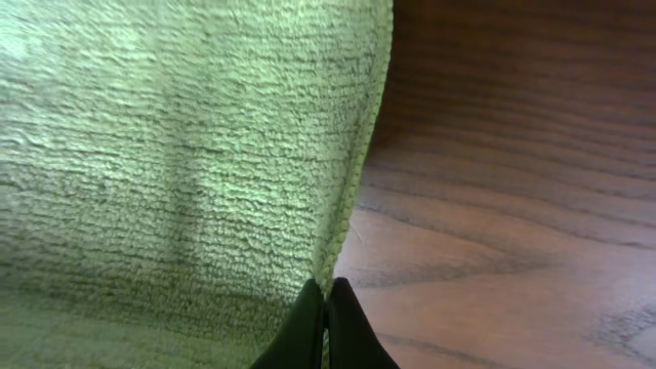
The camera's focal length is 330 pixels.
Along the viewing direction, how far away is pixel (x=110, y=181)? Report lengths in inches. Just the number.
5.5
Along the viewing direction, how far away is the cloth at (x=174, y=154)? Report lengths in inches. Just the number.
5.1
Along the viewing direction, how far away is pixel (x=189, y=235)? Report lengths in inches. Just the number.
5.6
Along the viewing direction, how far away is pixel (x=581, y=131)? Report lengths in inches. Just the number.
4.5
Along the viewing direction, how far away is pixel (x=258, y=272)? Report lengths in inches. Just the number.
5.5
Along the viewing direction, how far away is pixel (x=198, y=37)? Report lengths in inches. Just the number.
4.5
